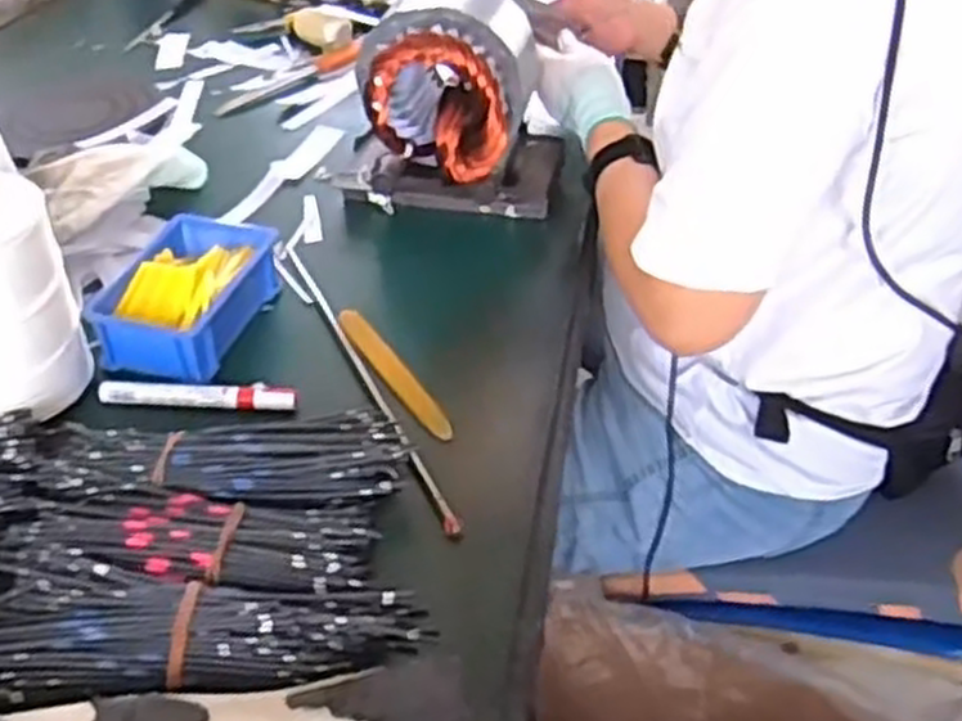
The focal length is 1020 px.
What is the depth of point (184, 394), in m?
0.720
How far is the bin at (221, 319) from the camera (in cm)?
79.4
